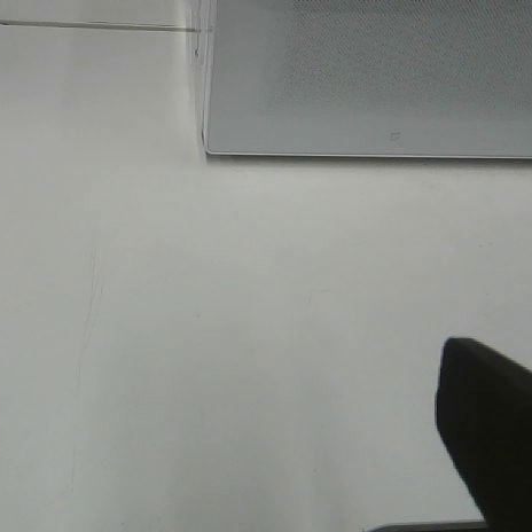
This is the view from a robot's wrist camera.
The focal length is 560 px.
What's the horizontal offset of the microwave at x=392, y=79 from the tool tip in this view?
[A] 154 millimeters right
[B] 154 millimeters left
A
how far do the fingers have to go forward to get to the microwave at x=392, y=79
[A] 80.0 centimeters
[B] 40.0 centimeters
B
